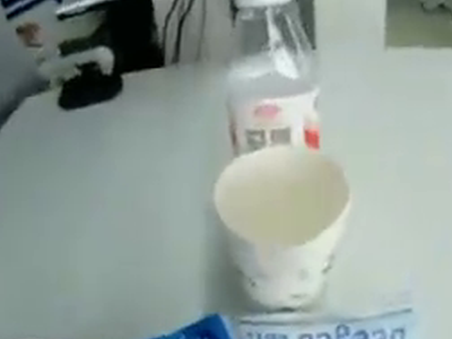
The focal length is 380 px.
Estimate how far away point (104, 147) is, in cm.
39.2
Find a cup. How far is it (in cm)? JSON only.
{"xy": [280, 194], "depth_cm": 18.7}
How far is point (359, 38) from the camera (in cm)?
181.8
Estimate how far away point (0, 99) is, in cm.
102.8
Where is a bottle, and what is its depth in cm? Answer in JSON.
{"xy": [271, 85], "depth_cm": 19.1}
